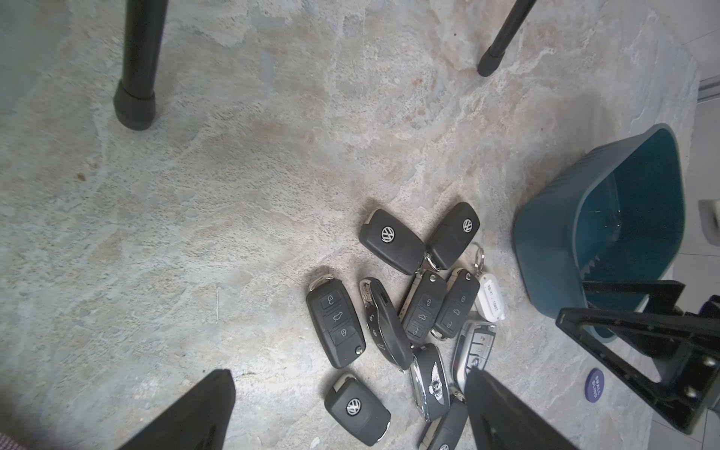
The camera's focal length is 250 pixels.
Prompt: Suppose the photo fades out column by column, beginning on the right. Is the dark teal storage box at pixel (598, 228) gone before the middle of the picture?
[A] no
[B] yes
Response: B

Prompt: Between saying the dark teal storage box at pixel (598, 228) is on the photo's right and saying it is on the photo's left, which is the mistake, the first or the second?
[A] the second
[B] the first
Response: A

